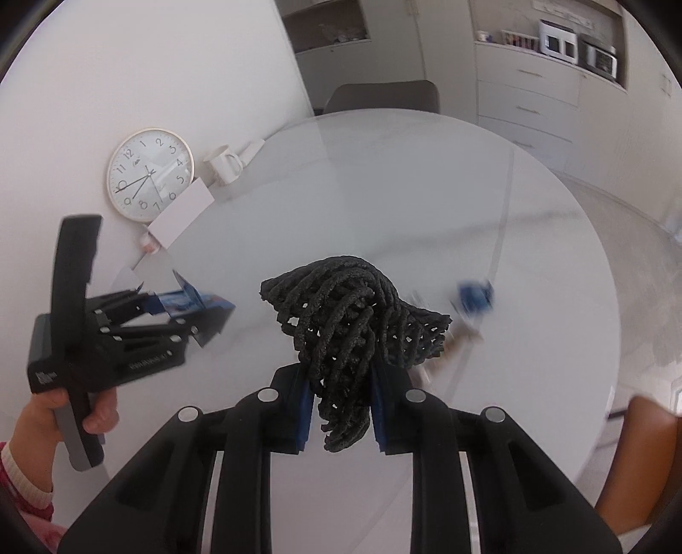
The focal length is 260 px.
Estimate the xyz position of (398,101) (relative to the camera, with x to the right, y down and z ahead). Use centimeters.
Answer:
(20.5, -63.3, 75.0)

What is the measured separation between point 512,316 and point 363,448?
0.244 meters

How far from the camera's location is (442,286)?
33.9 cm

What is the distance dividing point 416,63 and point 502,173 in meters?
1.719

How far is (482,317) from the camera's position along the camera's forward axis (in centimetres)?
29.9

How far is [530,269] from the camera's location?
0.315 meters

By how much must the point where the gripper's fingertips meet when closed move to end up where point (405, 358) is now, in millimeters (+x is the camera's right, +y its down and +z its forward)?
(35, 6, 8)

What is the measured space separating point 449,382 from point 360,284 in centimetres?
21.9

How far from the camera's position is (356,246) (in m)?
0.417

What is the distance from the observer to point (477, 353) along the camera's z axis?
27.5 cm

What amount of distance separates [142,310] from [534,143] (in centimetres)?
233.1

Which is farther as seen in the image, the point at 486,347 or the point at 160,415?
the point at 160,415

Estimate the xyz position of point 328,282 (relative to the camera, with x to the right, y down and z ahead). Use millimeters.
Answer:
(-5, 1, 113)

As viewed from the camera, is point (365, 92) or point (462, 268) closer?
point (462, 268)

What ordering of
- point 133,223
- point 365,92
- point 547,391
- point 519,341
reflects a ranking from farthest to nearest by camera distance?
point 365,92 → point 133,223 → point 519,341 → point 547,391

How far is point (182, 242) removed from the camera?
22.34 inches

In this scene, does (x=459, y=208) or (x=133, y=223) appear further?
(x=133, y=223)

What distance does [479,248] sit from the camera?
14.14 inches

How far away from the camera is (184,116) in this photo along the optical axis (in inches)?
21.90

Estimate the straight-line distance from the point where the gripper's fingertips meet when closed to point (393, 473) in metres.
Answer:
0.199

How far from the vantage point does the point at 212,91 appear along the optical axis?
588mm

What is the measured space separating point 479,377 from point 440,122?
0.708 metres

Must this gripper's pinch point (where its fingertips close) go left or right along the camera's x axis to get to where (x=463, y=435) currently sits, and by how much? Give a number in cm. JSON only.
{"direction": "right", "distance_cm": 3.7}

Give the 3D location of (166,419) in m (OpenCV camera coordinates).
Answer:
(-0.274, 0.219, 0.304)

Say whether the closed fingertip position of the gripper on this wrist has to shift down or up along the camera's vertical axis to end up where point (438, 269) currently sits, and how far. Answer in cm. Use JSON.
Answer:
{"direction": "up", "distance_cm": 5.4}

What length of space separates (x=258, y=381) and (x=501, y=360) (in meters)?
0.309

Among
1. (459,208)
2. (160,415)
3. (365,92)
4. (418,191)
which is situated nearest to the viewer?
(160,415)
